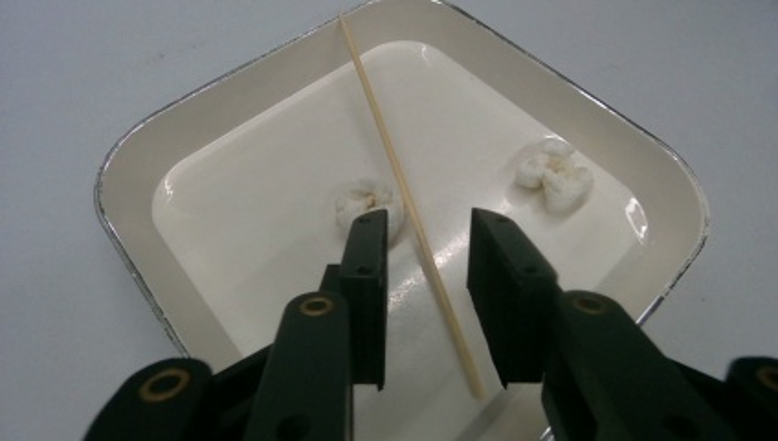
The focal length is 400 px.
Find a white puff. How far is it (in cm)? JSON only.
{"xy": [366, 197], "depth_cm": 12.7}
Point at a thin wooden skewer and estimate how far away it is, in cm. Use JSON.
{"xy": [476, 386], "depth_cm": 11.1}
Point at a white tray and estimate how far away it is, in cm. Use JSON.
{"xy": [224, 173], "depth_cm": 14.5}
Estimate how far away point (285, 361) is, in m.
0.055
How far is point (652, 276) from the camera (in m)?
0.118
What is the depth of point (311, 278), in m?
0.126
